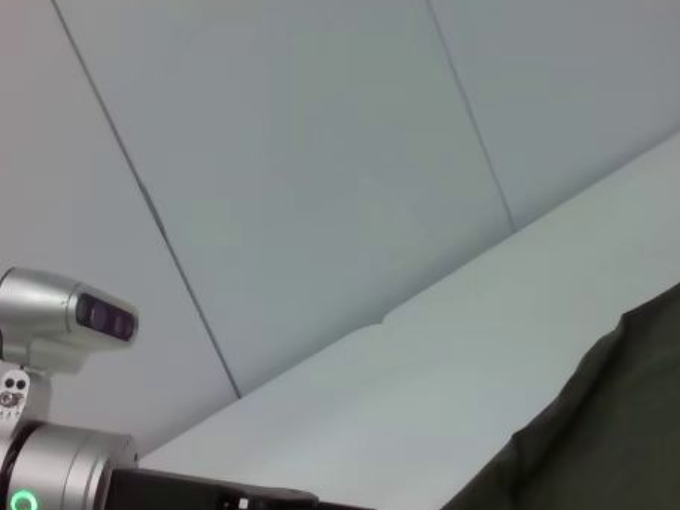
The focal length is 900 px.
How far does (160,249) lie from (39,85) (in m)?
0.186

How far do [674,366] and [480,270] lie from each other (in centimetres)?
40.8

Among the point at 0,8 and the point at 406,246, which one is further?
the point at 406,246

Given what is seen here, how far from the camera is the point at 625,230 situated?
2.916ft

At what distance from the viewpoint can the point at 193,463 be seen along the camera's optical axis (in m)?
0.785

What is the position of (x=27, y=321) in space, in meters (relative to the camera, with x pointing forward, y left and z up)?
(0.431, 0.146, -0.031)

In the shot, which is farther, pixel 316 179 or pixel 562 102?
pixel 562 102

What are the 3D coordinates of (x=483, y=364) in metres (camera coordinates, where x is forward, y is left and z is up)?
(0.715, -0.114, -0.087)

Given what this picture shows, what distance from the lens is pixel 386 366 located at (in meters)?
0.806

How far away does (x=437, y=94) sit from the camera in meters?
1.026

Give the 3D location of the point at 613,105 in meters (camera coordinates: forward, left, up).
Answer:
(1.145, -0.350, 0.192)

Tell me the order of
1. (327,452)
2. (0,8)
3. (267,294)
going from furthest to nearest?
1. (267,294)
2. (0,8)
3. (327,452)

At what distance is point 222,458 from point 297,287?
24.0cm

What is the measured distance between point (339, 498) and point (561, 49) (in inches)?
27.72

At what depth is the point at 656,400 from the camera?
54.0cm

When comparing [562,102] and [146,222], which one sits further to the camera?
[562,102]

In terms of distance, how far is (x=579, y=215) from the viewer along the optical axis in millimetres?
1012

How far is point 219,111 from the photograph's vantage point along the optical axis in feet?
2.971

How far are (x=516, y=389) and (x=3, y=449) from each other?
1.179ft

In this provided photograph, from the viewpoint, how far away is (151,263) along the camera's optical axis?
88.1 cm

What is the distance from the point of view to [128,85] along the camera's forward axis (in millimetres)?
863

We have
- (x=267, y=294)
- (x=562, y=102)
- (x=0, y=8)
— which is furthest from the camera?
(x=562, y=102)

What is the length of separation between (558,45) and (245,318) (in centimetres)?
51.6
